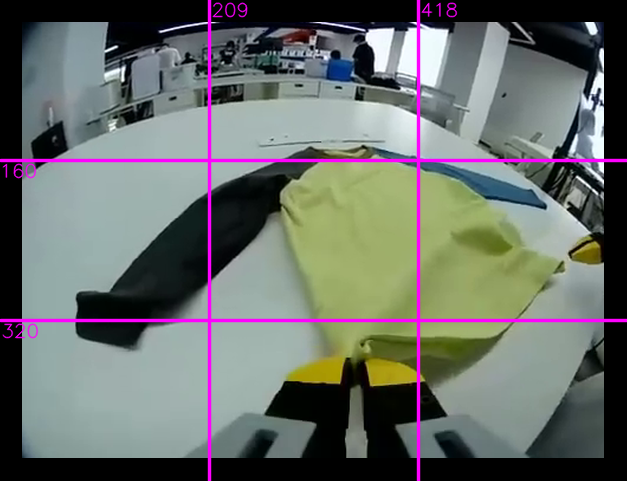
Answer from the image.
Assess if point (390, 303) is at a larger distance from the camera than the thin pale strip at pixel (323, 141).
Nope
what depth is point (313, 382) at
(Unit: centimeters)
8.8
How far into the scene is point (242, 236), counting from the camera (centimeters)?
25.8
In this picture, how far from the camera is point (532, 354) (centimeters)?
15.3
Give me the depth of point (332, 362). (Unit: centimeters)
10.5
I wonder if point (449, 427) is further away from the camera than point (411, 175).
Nope
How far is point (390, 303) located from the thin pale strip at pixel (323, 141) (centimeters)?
41.7
